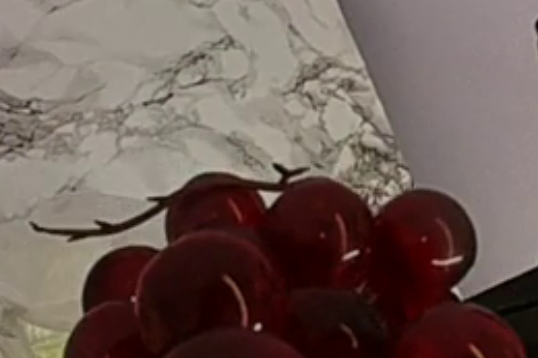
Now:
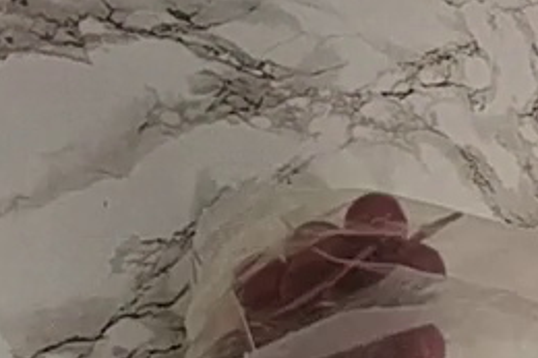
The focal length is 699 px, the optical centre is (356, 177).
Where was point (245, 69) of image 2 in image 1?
[14, 110]
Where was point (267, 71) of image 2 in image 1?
[35, 107]
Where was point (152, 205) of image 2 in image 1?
out of view
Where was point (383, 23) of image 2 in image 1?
[136, 39]
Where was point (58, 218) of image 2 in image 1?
out of view
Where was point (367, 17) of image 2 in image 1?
[120, 38]
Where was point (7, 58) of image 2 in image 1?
out of view
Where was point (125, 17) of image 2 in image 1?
out of view
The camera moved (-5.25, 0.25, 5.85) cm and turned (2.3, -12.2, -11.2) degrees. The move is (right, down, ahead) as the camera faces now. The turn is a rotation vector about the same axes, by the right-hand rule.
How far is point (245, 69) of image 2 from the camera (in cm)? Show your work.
In image 1: (14, 110)
Lens distortion: too large to triangulate
Depth ~ 37.5 cm
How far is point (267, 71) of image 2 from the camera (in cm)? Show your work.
In image 1: (35, 107)
Lens distortion: too large to triangulate
Depth ~ 38.5 cm
